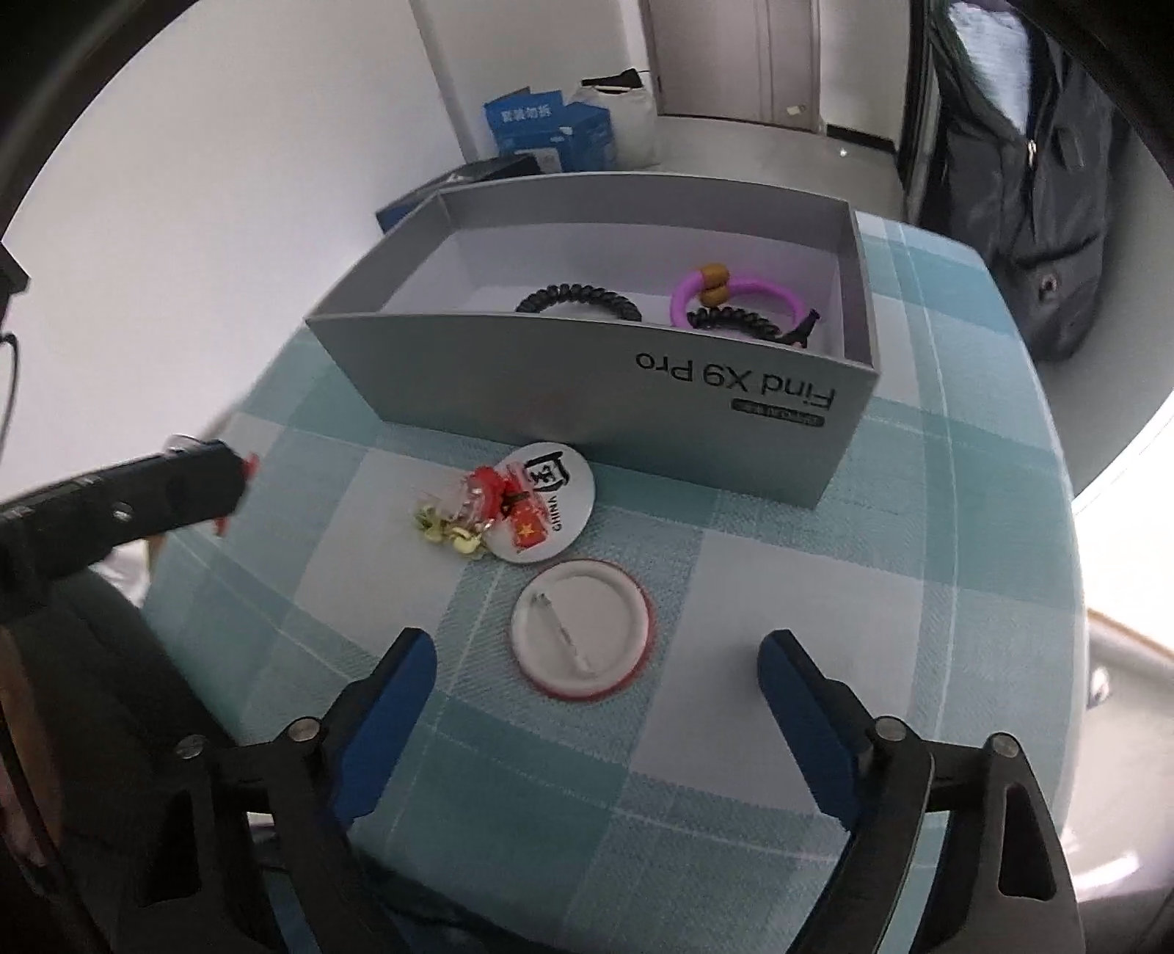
Is the width of the round white badge at (580, 630) smaller than 6 cm? Return JSON. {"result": true}
Picture-wise, does getting the round white badge at (580, 630) to the grey box at (422, 326) require moving it down or up? Return JSON. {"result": "up"}
